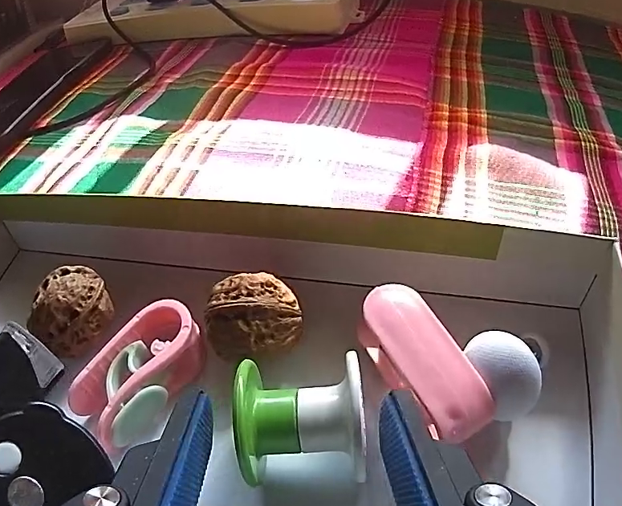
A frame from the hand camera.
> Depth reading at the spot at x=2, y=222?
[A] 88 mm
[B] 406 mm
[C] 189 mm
C
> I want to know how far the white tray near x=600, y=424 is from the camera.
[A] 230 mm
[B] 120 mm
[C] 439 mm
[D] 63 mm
B
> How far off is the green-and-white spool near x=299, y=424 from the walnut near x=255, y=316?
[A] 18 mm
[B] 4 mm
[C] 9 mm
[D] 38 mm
D
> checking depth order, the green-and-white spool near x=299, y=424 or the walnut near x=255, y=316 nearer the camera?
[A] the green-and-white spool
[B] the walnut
A
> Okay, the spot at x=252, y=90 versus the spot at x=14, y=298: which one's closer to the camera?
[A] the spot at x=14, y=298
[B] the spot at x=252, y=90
A
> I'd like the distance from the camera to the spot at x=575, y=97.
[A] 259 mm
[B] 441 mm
A
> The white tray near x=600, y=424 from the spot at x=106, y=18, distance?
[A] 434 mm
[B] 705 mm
A
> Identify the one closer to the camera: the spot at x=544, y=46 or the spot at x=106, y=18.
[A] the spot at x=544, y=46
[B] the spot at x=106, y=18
A
